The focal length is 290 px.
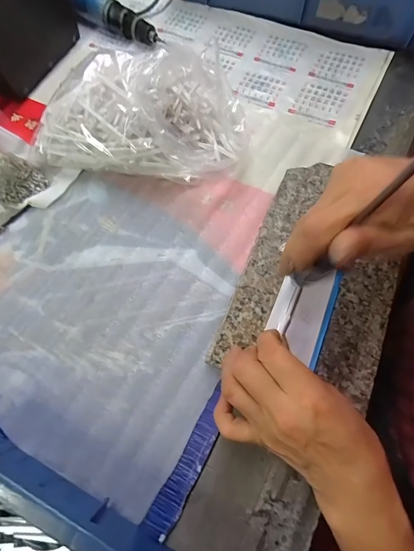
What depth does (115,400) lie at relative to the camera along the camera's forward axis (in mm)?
271

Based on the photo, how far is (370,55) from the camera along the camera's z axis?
16.30 inches

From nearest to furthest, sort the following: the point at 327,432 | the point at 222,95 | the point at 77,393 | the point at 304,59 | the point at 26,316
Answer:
1. the point at 327,432
2. the point at 77,393
3. the point at 26,316
4. the point at 222,95
5. the point at 304,59

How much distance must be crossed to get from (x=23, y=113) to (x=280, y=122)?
1.194 feet

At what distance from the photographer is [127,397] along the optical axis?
0.273 m

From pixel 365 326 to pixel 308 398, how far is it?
10.9 centimetres

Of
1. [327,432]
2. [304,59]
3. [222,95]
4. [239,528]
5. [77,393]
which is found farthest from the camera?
[304,59]

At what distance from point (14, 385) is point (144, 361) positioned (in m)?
0.134

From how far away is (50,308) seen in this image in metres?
0.305

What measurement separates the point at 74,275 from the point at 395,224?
297 millimetres

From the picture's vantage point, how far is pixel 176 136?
14.21 inches

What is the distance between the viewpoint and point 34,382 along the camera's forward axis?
27.8 centimetres

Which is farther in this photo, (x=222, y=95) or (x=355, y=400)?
(x=222, y=95)

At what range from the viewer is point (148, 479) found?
0.246 meters

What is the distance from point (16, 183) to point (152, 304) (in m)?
0.231

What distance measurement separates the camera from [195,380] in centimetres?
27.5

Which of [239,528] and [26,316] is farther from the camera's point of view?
[26,316]

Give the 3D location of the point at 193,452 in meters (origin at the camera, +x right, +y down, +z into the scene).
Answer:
(-0.013, 0.160, 0.254)

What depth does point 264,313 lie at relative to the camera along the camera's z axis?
0.267 metres

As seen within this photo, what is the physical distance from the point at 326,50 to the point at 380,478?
51.6cm

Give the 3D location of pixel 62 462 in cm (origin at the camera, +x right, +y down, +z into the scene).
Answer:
(-13.2, 17.1, 25.1)

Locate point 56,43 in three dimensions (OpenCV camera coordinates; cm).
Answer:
(-22.7, -34.7, 42.8)
